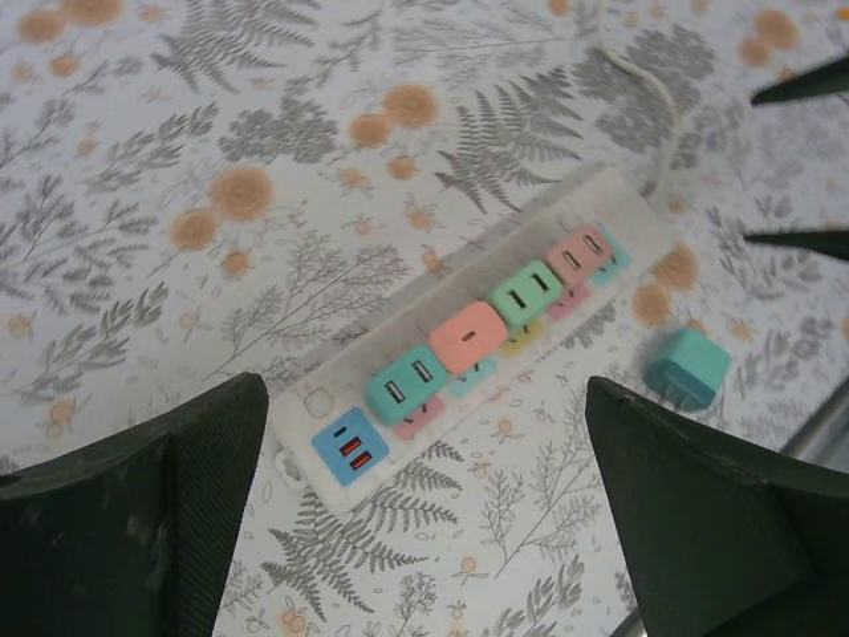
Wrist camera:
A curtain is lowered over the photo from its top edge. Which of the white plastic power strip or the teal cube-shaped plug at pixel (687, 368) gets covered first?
The white plastic power strip

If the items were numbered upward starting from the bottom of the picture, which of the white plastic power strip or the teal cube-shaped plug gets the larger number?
The white plastic power strip

